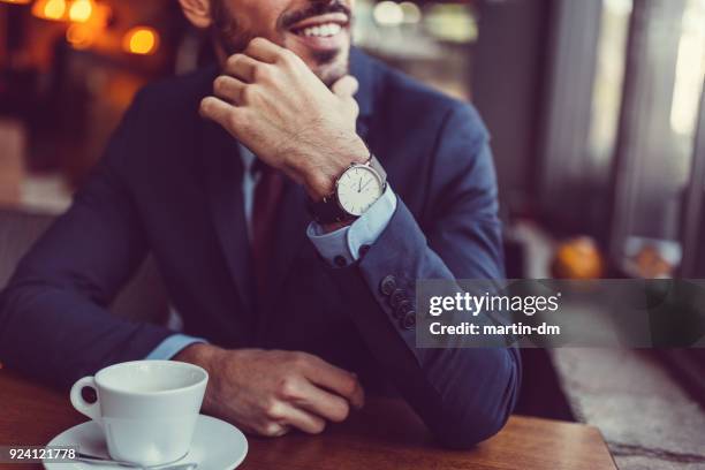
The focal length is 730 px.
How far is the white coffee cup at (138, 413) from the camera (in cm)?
66.0
